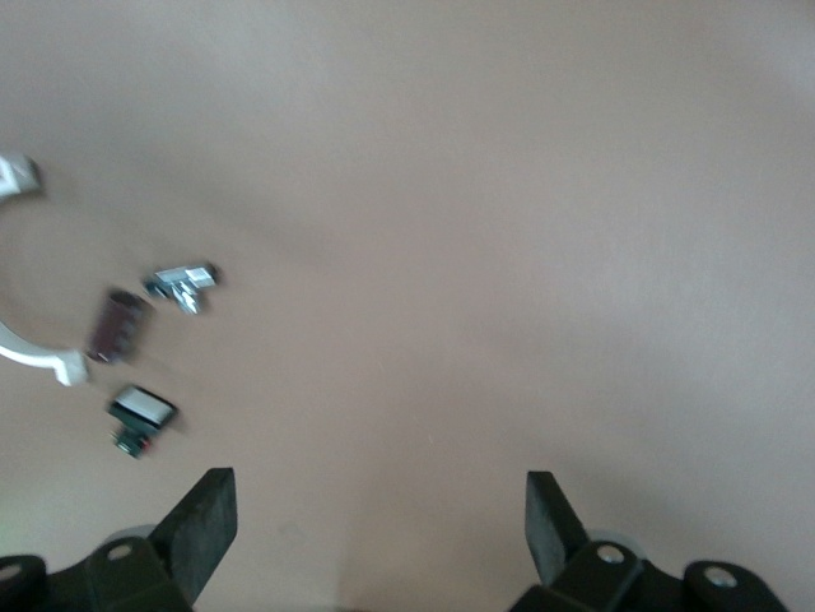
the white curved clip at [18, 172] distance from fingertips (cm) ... 43.7
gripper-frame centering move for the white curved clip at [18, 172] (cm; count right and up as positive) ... (-31.7, 15.6)
